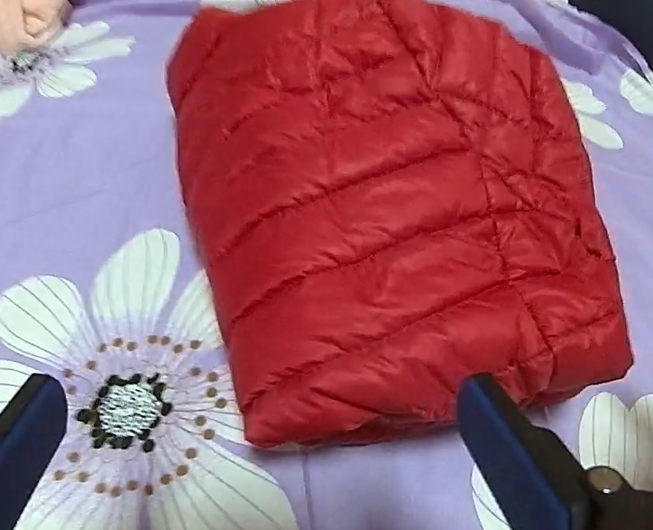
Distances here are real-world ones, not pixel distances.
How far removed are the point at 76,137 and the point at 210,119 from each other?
7.54 inches

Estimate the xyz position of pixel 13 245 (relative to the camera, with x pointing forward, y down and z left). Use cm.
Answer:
(29.4, -1.2, 22.3)

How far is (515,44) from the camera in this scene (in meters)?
0.245

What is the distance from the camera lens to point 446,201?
0.205m

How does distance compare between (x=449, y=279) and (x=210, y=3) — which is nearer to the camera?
(x=449, y=279)

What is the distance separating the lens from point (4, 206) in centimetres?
31.7

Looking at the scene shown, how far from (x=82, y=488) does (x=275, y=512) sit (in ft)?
0.320

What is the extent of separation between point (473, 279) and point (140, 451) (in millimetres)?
180

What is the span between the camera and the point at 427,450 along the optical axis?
24.0 centimetres

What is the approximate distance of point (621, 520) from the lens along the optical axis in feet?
0.200

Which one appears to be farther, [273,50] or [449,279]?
[273,50]

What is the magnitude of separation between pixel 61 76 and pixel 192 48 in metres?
0.243

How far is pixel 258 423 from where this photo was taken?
0.608ft

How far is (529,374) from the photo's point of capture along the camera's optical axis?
17.9cm

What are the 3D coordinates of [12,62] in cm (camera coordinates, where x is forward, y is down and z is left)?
(45.4, -24.5, 37.3)

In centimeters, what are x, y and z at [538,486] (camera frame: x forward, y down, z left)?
(7.6, 4.0, -4.0)

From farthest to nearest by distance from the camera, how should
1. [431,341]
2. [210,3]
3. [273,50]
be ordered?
1. [210,3]
2. [273,50]
3. [431,341]

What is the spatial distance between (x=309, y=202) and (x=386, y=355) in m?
0.075

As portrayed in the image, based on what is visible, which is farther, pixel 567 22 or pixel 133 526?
pixel 567 22

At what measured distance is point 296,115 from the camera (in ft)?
0.761

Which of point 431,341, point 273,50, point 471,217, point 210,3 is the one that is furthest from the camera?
point 210,3

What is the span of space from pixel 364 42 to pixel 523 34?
44.2 cm

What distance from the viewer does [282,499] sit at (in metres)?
0.216
